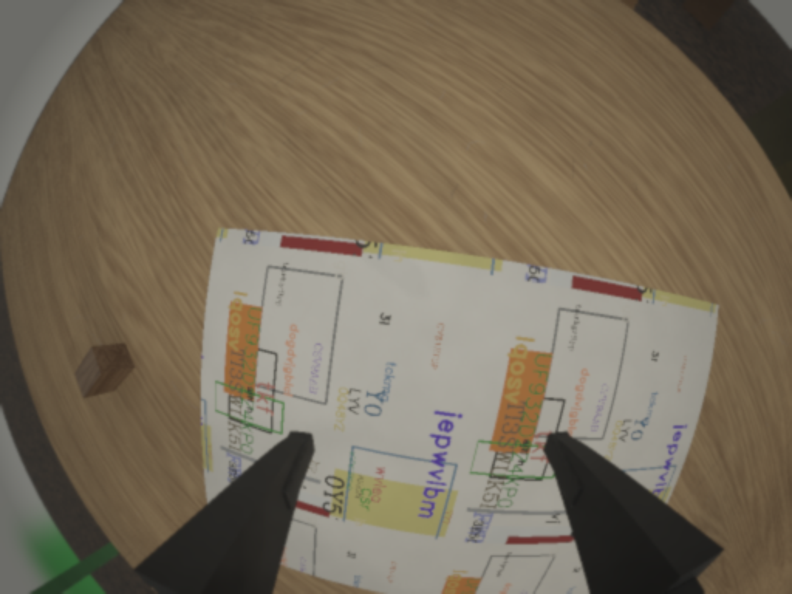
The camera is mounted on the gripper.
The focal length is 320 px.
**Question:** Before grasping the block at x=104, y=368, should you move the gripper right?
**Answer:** No.

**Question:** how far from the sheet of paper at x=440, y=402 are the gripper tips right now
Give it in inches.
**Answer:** The sheet of paper at x=440, y=402 lies roughly 1.6 inches from the fingertips.

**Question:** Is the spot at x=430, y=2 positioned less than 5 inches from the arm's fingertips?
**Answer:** No.

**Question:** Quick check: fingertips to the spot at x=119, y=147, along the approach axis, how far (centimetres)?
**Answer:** In the pointing direction, the distance still to close between the jaws and the spot at x=119, y=147 is 10.7 centimetres.

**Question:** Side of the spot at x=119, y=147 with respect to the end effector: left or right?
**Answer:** The spot at x=119, y=147 lies to the gripper's left.

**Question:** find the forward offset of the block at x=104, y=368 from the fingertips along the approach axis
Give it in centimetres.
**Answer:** The approach depth from the fingertips to the block at x=104, y=368 is about 3.1 centimetres.

